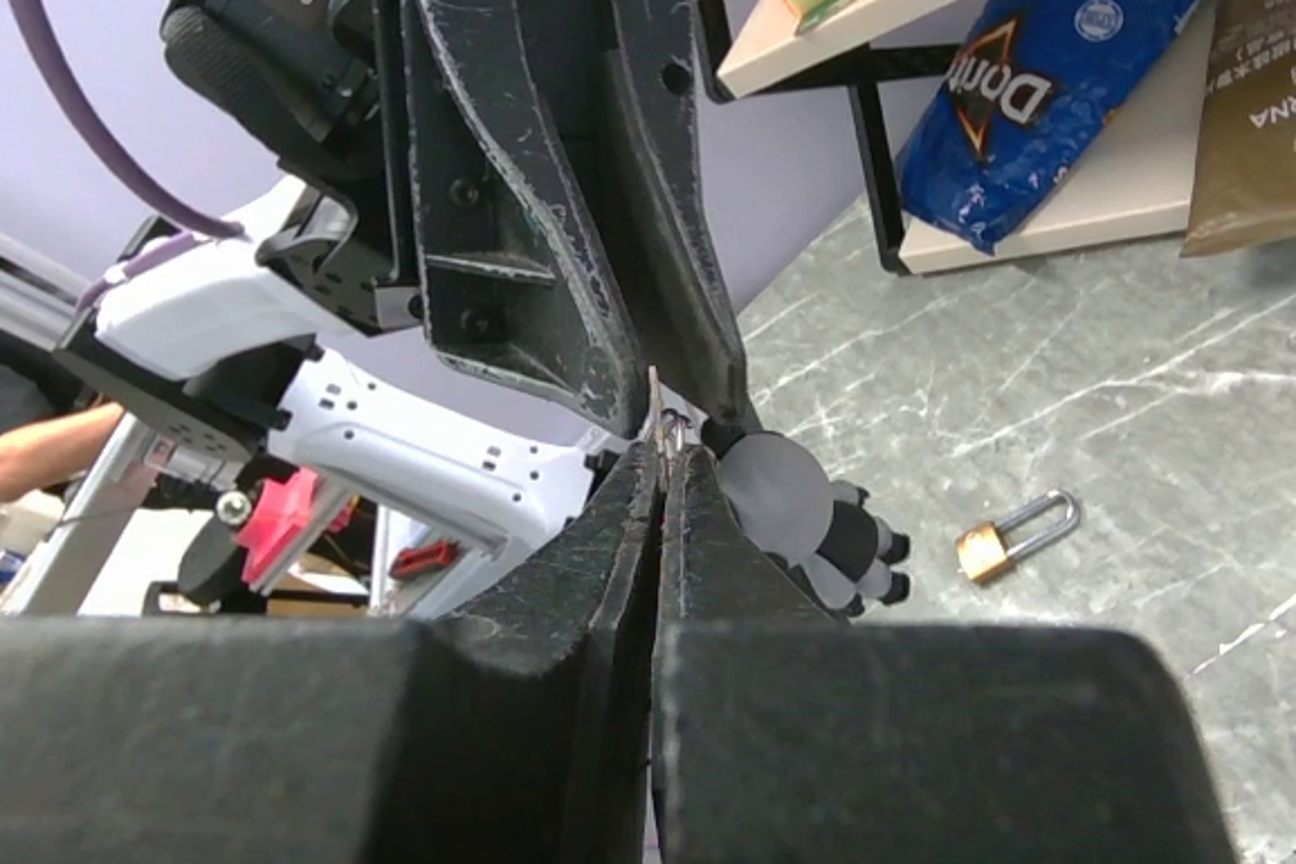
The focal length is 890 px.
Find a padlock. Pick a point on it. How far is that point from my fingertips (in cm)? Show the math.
Where the fingertips would meet: pixel (669, 461), depth ≈ 14.9 cm
Padlock: pixel (982, 548), depth ≈ 52.3 cm
Forward = object depth - fingertip depth = 52.3 - 14.9 = 37.4 cm
Right of the fingertips ≈ 17.2 cm
Down from the fingertips ≈ 9.8 cm
Total distance = √(forward² + right² + down²) = √(37.4² + 17.2² + 9.8²) = 42.3 cm
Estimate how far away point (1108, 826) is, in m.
0.03
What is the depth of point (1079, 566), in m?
0.48
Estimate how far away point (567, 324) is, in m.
0.17
